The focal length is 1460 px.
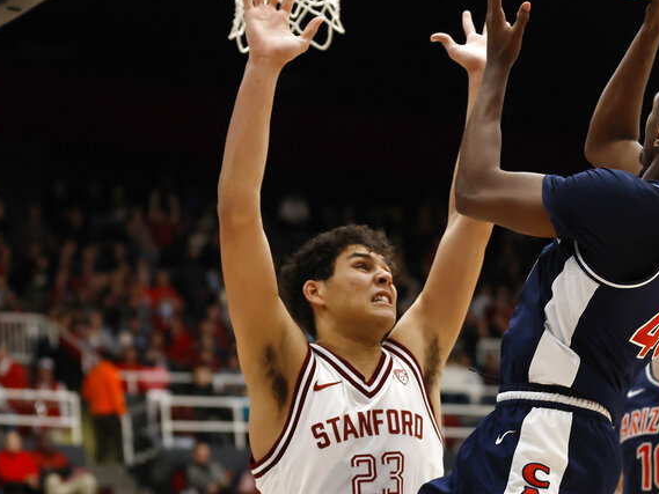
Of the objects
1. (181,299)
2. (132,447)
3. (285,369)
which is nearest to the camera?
(285,369)

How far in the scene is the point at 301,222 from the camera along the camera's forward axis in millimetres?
20067

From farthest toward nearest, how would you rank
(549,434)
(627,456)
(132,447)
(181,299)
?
(181,299) > (132,447) > (627,456) > (549,434)

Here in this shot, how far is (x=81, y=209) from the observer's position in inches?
744

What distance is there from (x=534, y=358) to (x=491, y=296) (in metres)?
16.2

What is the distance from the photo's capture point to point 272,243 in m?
19.0

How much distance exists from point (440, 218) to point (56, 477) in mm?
9945

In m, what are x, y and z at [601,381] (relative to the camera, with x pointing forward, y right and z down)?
(3.64, 0.68, 0.34)

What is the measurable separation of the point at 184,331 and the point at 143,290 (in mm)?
877

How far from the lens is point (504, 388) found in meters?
3.72

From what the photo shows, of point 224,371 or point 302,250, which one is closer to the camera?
point 302,250

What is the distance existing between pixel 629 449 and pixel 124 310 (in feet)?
39.5

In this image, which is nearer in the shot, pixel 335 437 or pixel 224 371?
pixel 335 437

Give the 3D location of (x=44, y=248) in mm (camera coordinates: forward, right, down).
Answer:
(17655, -3394, 13)

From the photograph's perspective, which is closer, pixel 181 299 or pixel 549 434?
pixel 549 434

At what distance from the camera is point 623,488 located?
5.64 meters

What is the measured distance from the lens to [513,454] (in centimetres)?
354

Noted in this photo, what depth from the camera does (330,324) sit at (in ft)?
14.6

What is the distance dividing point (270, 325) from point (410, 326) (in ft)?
1.90

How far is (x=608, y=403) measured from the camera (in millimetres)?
3665

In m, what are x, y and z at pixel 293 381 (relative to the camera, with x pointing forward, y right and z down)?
(4.23, -0.10, 0.39)

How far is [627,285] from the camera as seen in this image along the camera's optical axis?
3.57 m

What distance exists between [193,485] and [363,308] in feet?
30.8
